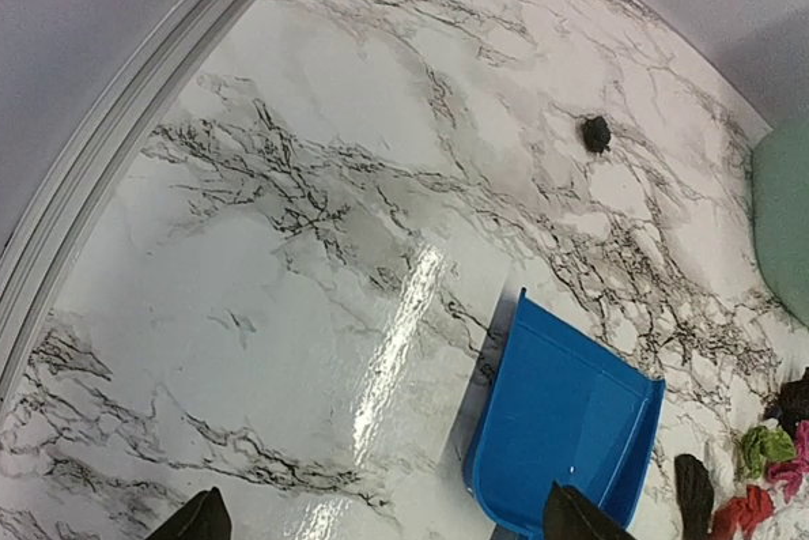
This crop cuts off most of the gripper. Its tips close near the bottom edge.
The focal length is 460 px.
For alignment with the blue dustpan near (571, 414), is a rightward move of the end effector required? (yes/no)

Yes

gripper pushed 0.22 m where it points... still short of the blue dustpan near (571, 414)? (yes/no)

No

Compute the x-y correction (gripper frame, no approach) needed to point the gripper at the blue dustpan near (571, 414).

0.103 m to the right; 0.077 m down

